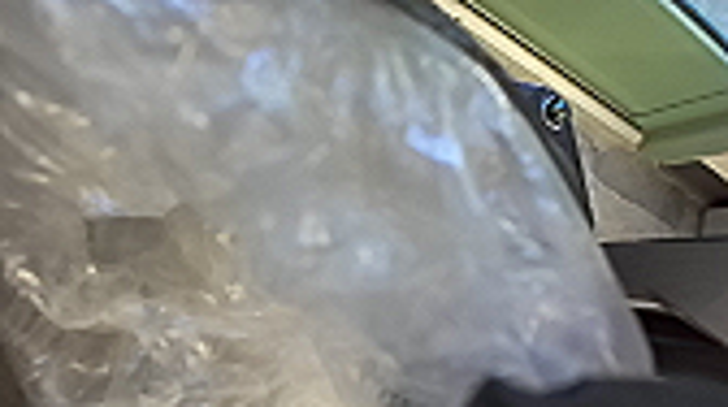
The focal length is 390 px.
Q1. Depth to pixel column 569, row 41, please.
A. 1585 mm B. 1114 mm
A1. B

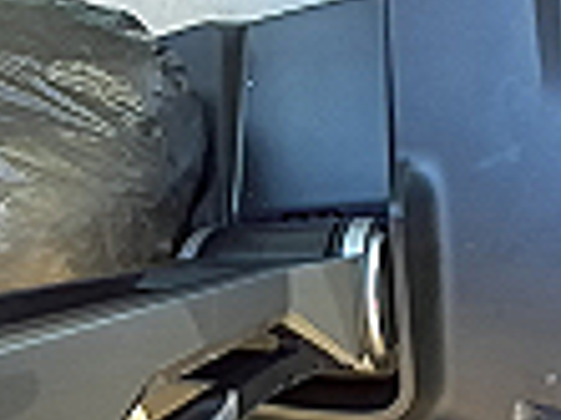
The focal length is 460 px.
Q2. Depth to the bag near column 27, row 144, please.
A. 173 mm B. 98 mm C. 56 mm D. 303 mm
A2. D

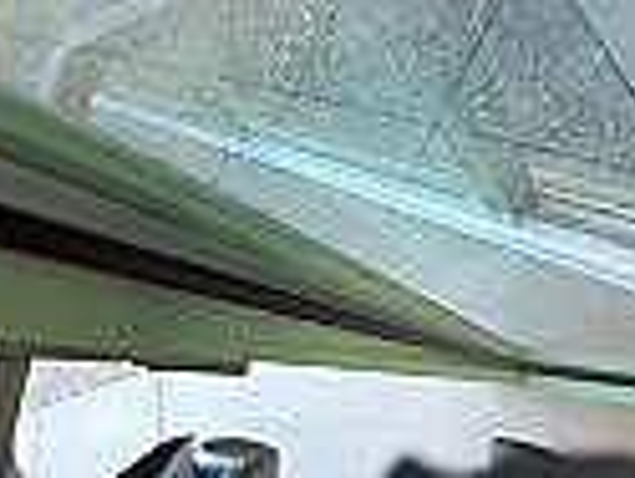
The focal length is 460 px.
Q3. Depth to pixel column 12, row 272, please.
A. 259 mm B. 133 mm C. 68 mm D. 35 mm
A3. B

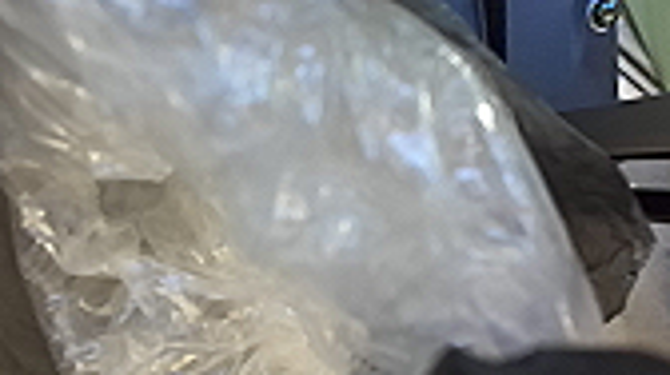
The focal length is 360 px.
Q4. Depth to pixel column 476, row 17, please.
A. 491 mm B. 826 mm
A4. A

